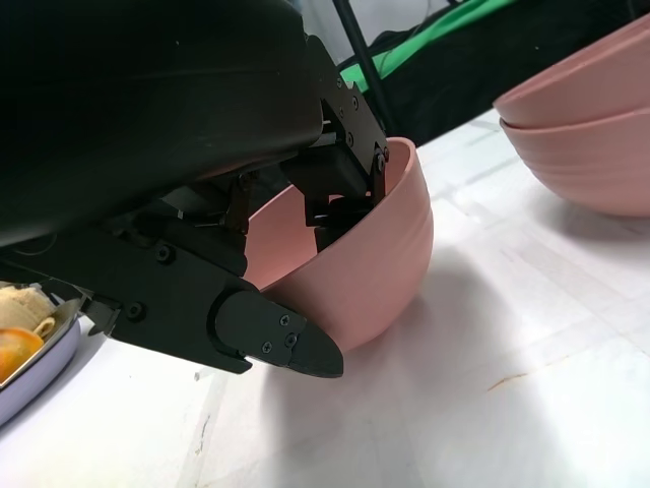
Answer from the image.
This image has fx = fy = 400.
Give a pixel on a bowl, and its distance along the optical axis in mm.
x=371, y=266, 132 mm
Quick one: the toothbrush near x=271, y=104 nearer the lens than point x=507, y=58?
Toothbrush not visible
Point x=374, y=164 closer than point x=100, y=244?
Nope
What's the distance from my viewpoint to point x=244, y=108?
70 mm
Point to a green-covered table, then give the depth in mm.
Not in the image
